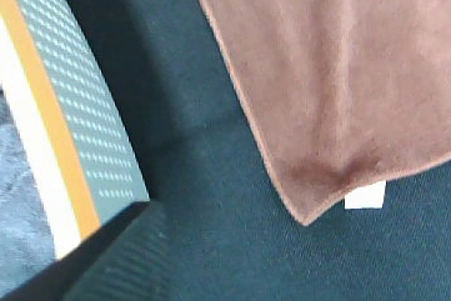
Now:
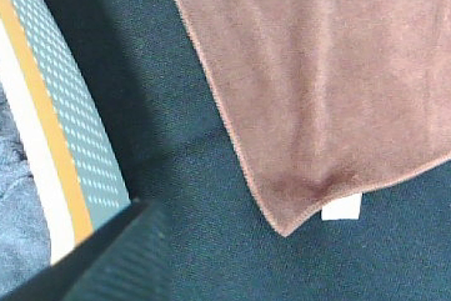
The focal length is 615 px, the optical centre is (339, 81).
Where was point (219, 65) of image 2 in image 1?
[236, 44]
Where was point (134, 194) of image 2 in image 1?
[150, 180]
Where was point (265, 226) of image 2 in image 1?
[285, 214]
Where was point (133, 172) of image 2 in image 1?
[148, 157]
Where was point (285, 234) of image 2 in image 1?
[306, 223]
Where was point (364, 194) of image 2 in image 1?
[388, 182]
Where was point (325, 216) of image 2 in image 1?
[348, 205]
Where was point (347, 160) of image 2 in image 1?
[371, 146]
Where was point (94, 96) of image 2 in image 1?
[106, 77]
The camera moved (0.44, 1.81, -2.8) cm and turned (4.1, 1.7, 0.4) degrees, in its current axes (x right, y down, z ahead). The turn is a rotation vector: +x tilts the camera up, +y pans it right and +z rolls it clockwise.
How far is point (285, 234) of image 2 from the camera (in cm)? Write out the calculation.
Match in image 1: (306, 223)
Lens distortion: small
Without the rotation = (306, 223) rotated by (-4.1, -1.7, -0.4) degrees = (288, 271)
Shift in y = 271 − 234 = 37 px
Pixels from centre = 271 − 81 = 190 px
Depth = (focal length × move down − pixels from centre × move ahead) ÷ shift = (615 × 1.81 − 190 × (-2.8)) ÷ 37 = (1113.15 − (-532)) ÷ 37 = 1645.15 ÷ 37 = 44.5 cm
